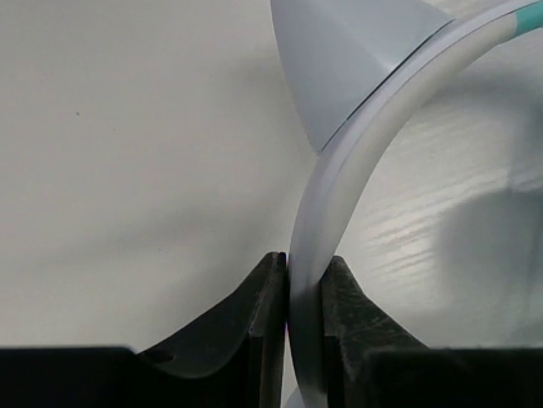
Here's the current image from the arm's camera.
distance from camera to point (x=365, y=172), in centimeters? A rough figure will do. 12 centimeters.
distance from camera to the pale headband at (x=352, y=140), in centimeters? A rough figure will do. 12 centimeters.
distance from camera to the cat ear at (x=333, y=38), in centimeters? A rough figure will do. 12 centimeters.
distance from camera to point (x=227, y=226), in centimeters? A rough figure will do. 21 centimeters.
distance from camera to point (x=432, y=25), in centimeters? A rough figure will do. 12 centimeters.
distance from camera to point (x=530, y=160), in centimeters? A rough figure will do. 20 centimeters.
